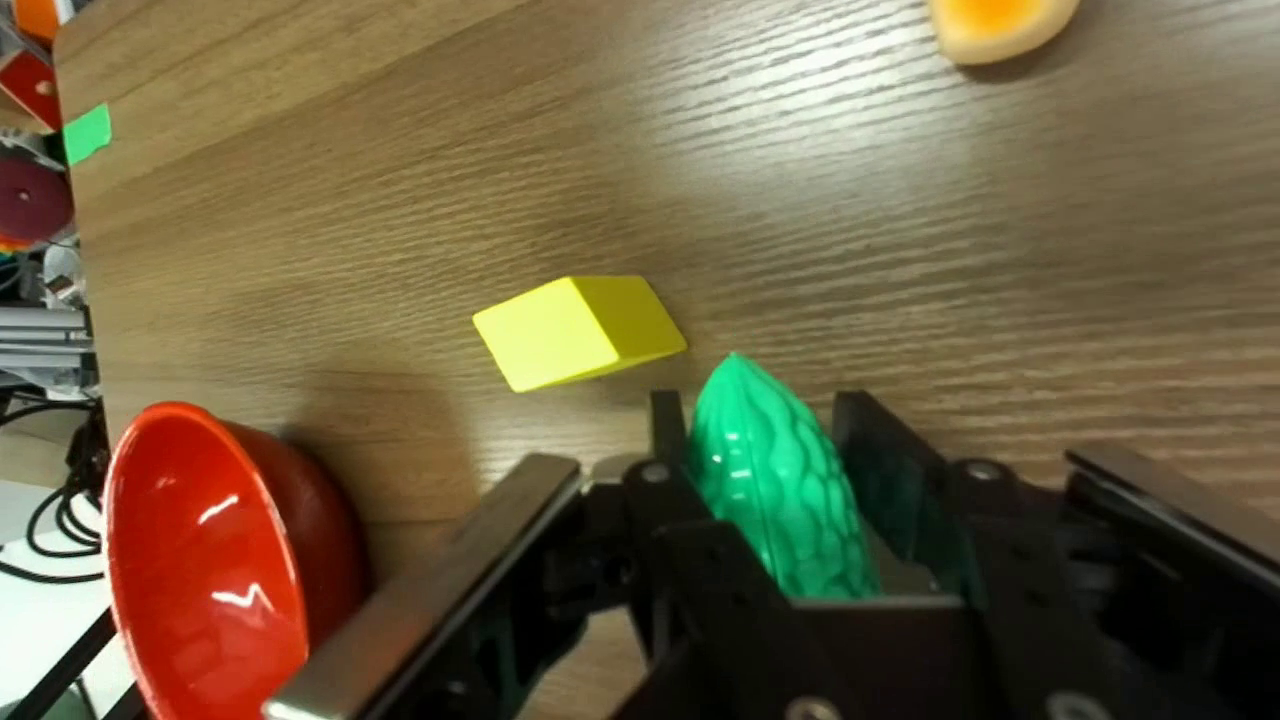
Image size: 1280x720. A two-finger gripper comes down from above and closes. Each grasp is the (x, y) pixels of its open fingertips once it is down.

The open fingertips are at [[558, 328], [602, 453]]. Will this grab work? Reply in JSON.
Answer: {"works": false, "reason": "finger_hits_object"}

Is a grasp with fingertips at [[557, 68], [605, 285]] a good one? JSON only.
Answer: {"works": false, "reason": "finger_hits_object"}

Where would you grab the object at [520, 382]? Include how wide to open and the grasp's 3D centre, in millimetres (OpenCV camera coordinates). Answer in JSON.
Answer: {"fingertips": [[579, 258], [619, 405]], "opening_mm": 49, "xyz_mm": [-13, -10, 234]}

